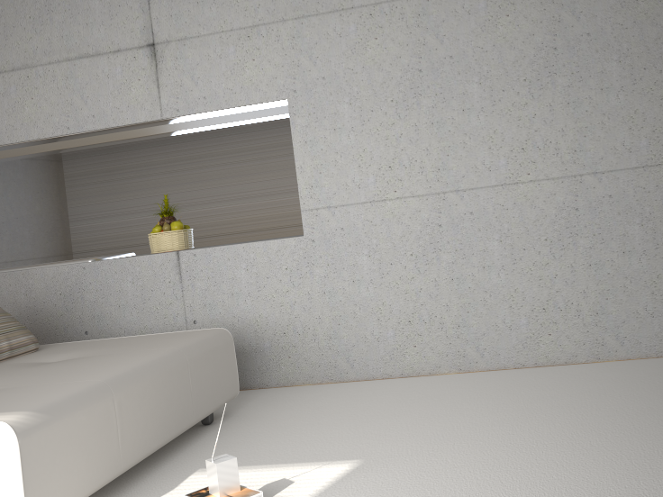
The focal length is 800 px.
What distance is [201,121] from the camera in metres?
6.02

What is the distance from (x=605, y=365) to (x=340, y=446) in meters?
1.94

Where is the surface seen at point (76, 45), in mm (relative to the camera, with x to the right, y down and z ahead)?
(-1876, -1493, 5805)

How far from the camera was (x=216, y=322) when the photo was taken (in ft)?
18.6

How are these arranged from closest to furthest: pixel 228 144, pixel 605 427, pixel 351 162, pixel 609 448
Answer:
pixel 609 448 < pixel 605 427 < pixel 351 162 < pixel 228 144

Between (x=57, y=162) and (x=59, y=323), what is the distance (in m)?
4.94

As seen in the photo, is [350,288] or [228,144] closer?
[350,288]

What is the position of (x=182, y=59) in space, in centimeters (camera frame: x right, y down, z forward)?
(-106, -134, 561)

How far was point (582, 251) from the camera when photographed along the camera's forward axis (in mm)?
5031

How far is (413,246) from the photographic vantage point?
208 inches

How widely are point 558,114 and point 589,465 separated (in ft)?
8.31

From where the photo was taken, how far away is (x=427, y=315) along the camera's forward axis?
5299 millimetres

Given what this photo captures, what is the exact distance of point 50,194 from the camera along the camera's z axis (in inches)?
400

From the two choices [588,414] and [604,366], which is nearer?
[588,414]

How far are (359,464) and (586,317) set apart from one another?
7.01 ft

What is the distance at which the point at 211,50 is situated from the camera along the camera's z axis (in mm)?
5554

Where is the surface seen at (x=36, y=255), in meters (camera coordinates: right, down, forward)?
(-3.57, 0.07, 9.76)

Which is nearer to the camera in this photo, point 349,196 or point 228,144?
point 349,196

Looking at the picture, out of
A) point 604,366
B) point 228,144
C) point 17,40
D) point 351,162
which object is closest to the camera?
point 604,366

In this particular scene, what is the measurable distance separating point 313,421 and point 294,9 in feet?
9.05

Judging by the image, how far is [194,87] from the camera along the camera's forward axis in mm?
5600

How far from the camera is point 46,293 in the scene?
5983 mm

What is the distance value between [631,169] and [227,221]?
596 centimetres
